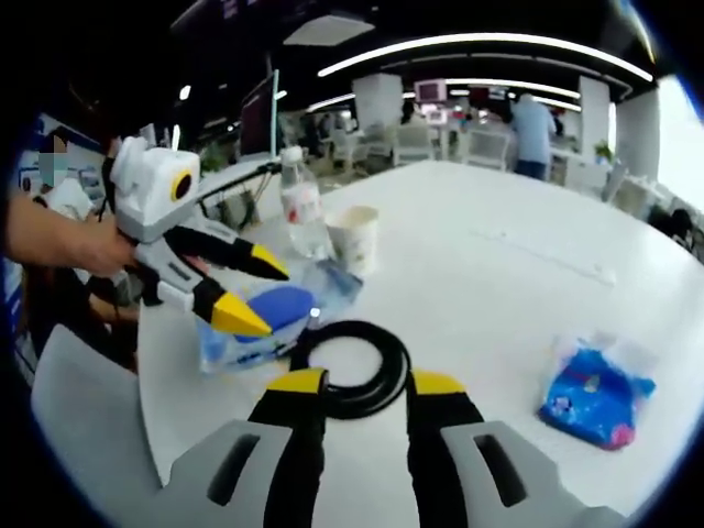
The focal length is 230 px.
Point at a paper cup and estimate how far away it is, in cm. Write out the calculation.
Position in the image: (358, 239)
Edges: (331, 240), (375, 240)
Size in pixels = 375 - 331 = 44 px
True size ~ 5.4 cm
Distance from the camera = focal length * true size / size in pixels = 230 * 5.4 / 44 = 28.2 cm
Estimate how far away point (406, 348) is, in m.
0.211
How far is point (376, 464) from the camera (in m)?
0.127
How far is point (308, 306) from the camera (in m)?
0.270
